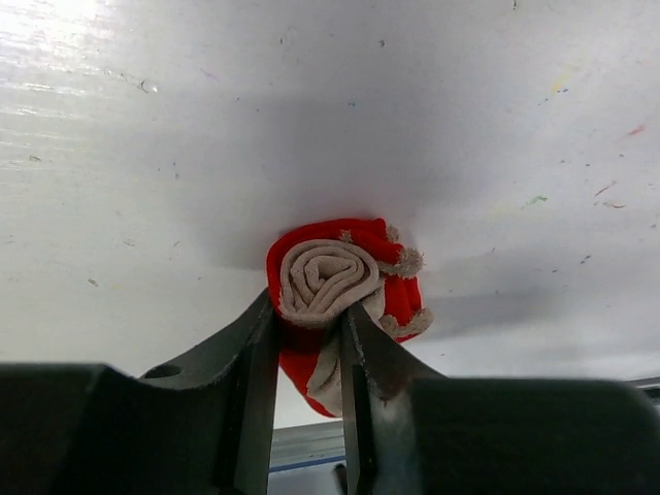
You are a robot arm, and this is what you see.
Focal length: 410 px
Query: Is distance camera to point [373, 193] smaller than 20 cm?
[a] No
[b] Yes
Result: b
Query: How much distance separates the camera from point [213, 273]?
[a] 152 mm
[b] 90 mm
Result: a
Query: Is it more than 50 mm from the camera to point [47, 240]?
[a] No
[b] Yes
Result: b
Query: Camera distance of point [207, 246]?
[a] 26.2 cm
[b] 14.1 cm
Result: b
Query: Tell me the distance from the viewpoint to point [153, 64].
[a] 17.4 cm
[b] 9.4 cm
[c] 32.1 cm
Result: b
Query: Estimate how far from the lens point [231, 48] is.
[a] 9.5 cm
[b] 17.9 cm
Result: a
